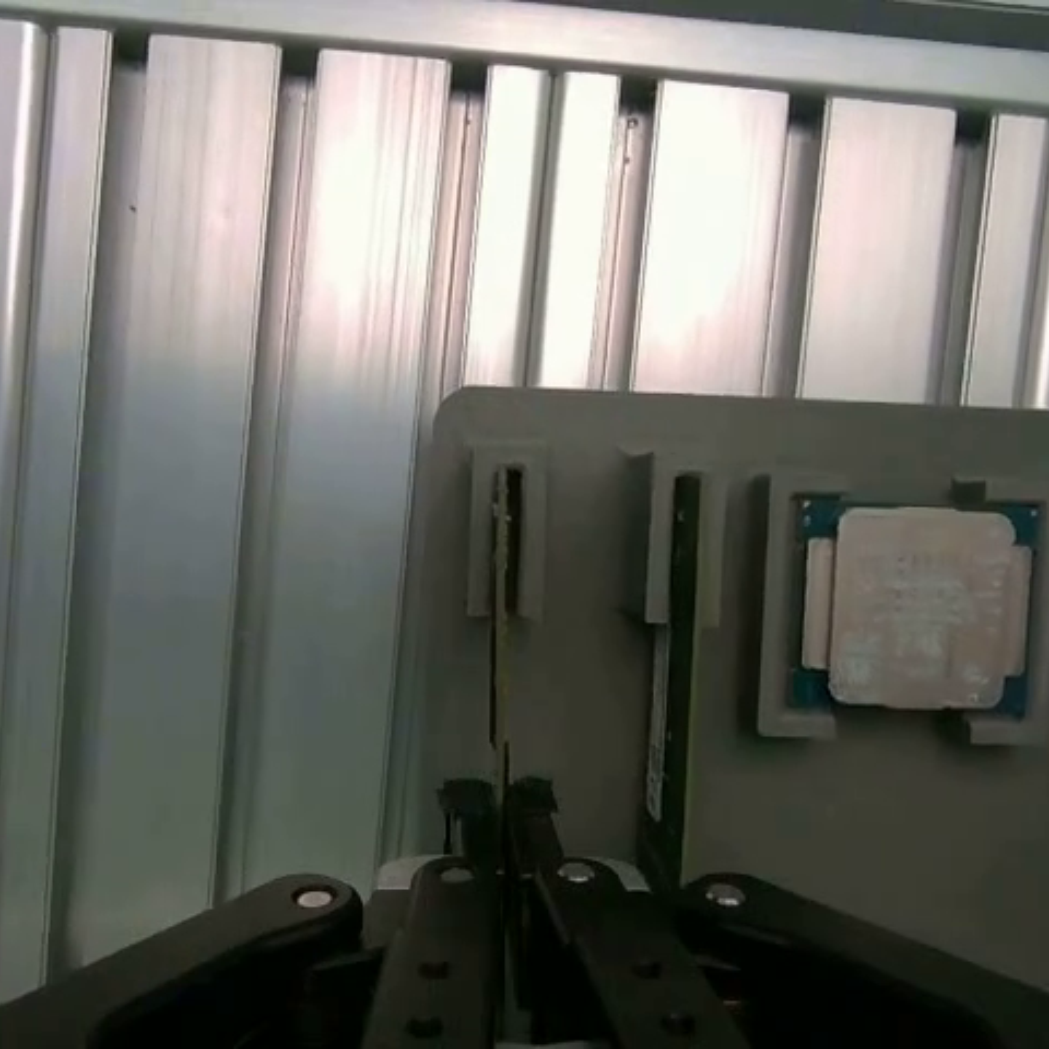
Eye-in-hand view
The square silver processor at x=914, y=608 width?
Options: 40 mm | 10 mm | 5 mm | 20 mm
40 mm
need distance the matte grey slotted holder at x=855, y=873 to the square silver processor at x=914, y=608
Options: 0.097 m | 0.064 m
0.064 m
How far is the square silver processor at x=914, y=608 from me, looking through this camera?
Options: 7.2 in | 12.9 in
7.2 in
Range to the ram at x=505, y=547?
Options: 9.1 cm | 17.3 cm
17.3 cm
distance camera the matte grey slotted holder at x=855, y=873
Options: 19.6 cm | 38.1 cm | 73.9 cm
19.6 cm
